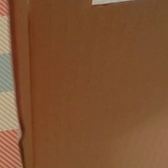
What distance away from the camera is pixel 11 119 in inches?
24.83

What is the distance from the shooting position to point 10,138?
2.061 feet

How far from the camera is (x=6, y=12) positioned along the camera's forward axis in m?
0.639

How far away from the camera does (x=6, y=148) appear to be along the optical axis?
62.5 cm
